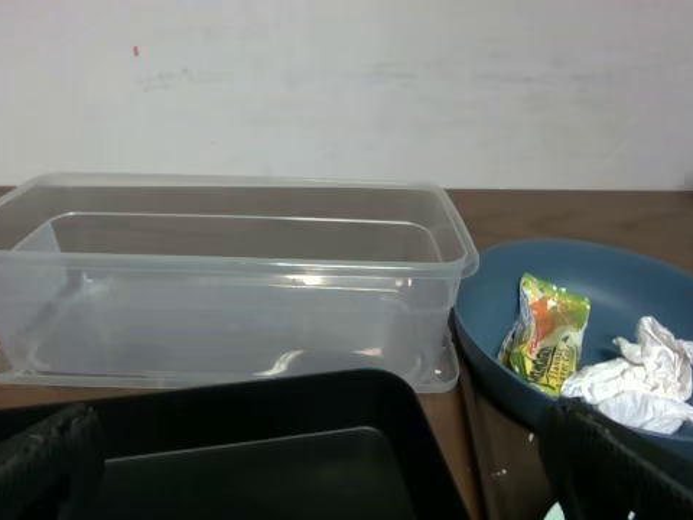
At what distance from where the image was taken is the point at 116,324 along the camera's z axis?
28.9cm

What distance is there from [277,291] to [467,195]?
391 mm

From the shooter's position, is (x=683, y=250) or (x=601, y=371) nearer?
(x=601, y=371)

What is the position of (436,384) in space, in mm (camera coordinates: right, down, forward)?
(60, 83, 317)

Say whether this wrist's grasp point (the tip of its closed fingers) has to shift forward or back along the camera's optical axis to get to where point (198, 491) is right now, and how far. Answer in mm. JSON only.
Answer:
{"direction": "forward", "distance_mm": 155}

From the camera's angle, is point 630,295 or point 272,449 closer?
point 272,449

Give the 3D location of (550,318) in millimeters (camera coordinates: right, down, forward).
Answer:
(152, 44, 359)

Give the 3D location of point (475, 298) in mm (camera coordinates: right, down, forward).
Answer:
(98, 29, 363)

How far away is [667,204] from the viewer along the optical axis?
602 mm

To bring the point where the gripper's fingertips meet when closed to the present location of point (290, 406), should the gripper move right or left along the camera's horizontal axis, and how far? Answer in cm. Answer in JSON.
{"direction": "left", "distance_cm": 2.6}

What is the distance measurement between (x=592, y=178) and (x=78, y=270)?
0.598 m

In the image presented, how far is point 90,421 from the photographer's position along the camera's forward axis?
9.1cm

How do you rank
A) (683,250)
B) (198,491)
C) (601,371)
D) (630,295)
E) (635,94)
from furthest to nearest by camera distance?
1. (635,94)
2. (683,250)
3. (630,295)
4. (601,371)
5. (198,491)

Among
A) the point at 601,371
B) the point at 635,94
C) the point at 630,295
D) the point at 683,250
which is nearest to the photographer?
the point at 601,371

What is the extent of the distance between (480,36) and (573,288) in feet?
0.974

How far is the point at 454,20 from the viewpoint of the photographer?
508 millimetres

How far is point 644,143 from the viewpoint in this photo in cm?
59.6

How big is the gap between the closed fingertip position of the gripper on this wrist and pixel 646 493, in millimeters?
56

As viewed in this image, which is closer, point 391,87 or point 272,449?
point 272,449

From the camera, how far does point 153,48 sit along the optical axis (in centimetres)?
49.9

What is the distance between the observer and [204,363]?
0.311 m

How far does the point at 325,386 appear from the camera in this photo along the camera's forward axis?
276 mm

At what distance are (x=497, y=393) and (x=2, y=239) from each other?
0.340 meters

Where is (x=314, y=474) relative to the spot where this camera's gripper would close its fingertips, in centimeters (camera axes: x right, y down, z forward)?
(-1.2, 8.7, 16.9)

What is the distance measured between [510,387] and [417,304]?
2.80 inches

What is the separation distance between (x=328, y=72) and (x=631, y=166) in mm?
401

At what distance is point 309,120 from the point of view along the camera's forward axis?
553 millimetres
